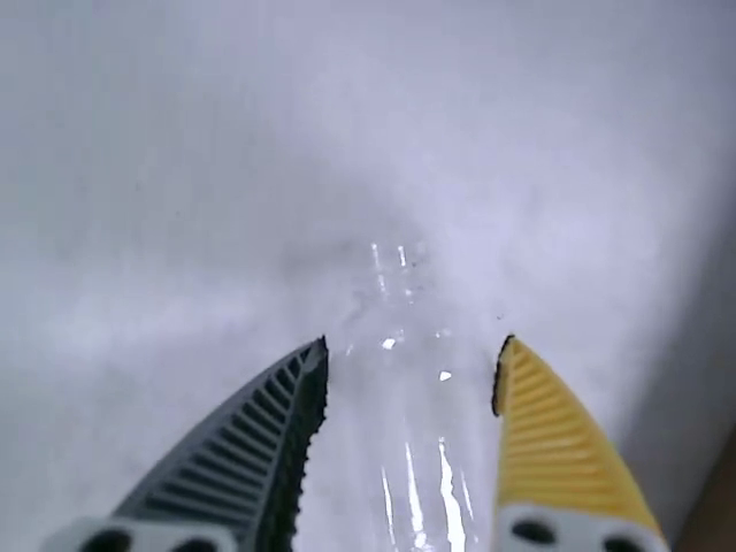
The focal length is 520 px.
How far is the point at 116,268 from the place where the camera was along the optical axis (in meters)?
0.141

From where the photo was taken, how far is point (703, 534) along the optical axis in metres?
0.164

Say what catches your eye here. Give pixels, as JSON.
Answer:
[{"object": "clear plastic bottle", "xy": [397, 289]}]

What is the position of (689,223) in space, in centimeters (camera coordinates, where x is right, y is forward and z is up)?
(9.4, 15.3, 1.6)

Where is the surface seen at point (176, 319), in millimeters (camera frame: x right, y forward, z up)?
(-54, 144, -12)

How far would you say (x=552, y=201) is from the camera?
0.148 m

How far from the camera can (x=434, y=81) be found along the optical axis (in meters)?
0.141

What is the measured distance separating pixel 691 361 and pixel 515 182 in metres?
0.079

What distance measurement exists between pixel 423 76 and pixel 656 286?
92 millimetres

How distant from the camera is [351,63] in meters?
0.138

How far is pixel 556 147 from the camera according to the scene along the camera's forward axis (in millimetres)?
146

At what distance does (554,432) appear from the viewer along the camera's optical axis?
9.7 cm

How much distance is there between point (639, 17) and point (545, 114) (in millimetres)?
37

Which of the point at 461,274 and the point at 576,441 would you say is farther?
the point at 461,274

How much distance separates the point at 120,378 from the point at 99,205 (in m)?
0.048

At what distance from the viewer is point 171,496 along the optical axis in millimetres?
82

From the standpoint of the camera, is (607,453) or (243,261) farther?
(243,261)
